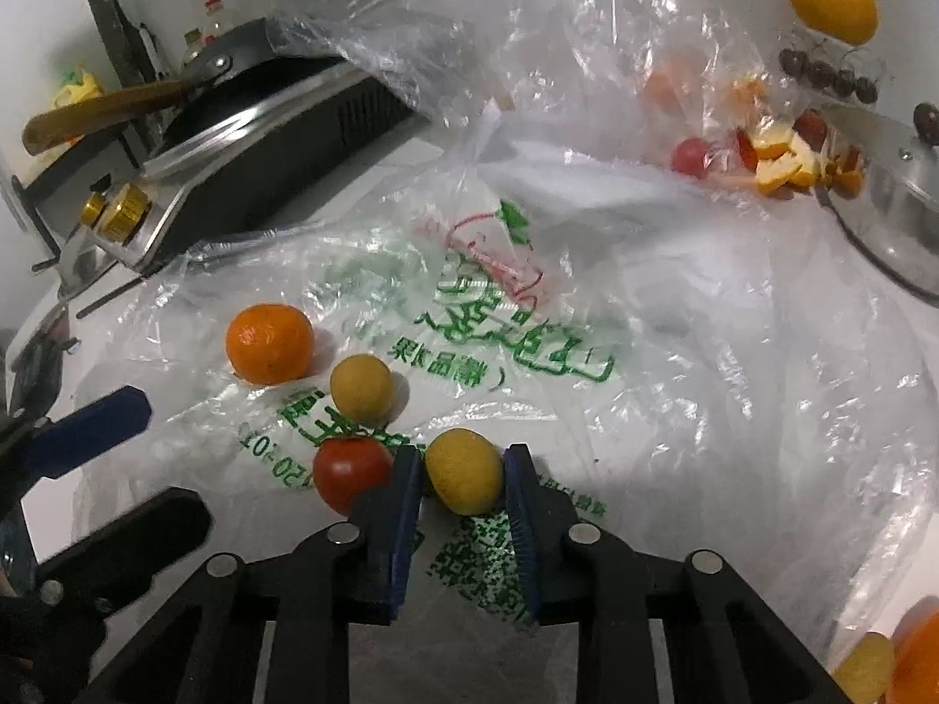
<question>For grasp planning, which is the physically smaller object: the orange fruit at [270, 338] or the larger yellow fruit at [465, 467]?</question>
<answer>The larger yellow fruit</answer>
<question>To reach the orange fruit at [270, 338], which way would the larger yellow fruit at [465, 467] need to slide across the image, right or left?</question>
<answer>Left</answer>
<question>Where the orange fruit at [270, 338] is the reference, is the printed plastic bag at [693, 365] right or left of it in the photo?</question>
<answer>Right</answer>
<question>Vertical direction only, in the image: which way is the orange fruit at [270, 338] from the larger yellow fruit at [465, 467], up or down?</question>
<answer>Up</answer>
